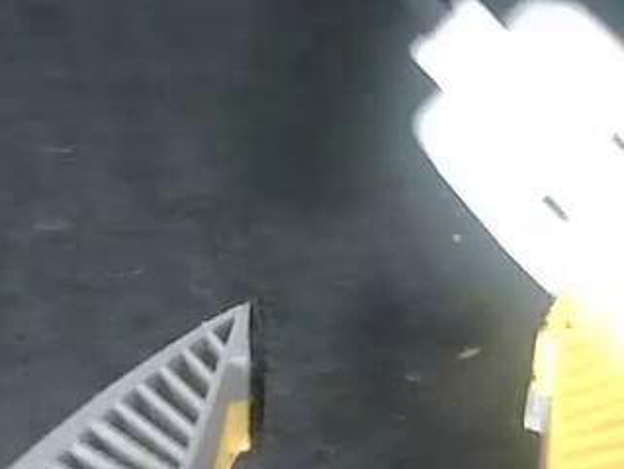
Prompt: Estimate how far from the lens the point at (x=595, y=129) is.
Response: 14.2 cm

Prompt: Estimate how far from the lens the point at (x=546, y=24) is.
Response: 13.8 cm

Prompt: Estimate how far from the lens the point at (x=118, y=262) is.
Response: 15.9 cm

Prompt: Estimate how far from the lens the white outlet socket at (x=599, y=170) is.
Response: 14.4 cm

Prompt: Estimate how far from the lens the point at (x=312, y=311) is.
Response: 16.0 cm

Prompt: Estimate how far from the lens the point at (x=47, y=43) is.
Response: 14.5 cm

